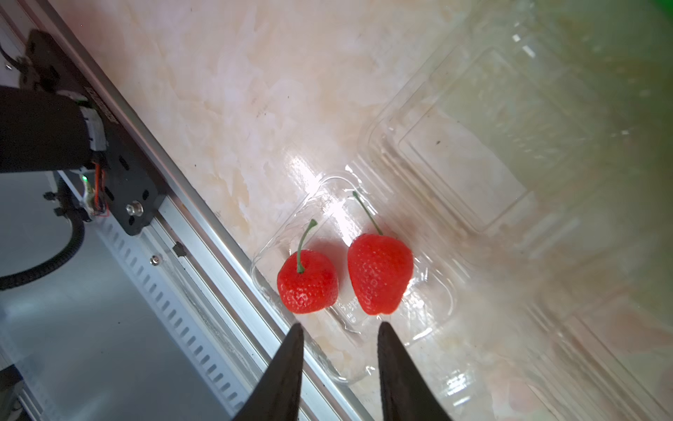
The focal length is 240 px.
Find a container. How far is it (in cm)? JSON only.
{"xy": [510, 167], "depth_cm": 12.7}
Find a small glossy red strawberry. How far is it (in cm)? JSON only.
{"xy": [307, 275], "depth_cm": 14.7}
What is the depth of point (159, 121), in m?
0.197
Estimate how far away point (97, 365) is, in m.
0.302
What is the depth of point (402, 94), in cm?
13.7
